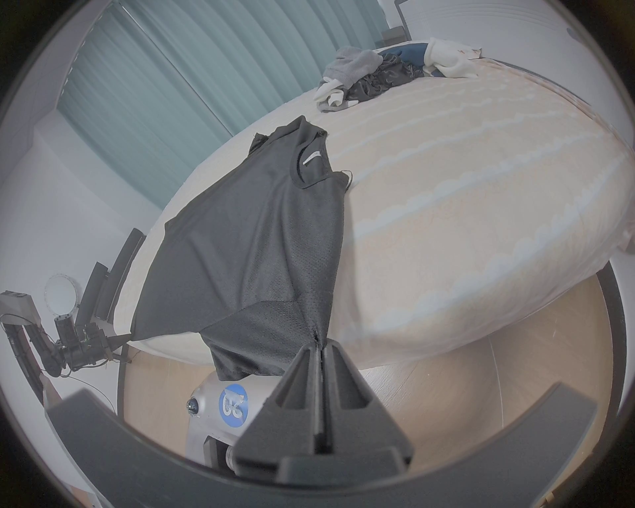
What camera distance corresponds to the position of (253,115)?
1244 millimetres

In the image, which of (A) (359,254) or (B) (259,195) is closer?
(A) (359,254)

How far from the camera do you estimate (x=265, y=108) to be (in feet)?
3.949

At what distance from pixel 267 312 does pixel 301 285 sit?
0.121 ft

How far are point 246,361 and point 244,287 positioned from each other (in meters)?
0.073

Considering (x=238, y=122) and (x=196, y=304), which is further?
(x=238, y=122)

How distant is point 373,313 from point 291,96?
175.4 centimetres

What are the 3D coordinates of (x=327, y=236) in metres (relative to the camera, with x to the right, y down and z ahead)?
(0.009, -0.014, 0.136)

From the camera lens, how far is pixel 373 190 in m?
0.160

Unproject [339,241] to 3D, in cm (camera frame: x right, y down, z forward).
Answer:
(1.8, -1.0, 13.5)

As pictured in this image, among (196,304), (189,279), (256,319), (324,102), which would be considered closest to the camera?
(256,319)

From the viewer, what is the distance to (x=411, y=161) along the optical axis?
0.156m

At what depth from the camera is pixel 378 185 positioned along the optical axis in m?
0.160

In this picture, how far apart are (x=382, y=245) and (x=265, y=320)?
0.357 feet

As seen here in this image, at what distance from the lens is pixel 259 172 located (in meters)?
0.289

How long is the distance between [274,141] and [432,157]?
0.364 m

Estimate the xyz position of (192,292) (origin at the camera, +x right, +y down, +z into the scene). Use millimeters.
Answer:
(-172, 52, 202)

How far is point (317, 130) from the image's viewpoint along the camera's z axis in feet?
0.929

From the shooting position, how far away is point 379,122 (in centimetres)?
23.1

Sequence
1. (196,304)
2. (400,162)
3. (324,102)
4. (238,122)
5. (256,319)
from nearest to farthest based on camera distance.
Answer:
(256,319), (400,162), (196,304), (324,102), (238,122)

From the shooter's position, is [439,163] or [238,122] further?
[238,122]

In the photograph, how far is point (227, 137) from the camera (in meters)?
1.366
